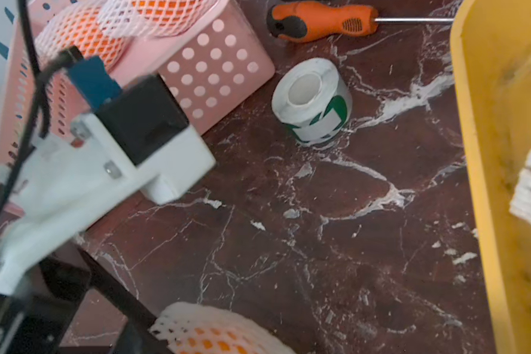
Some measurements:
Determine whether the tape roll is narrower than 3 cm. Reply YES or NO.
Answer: NO
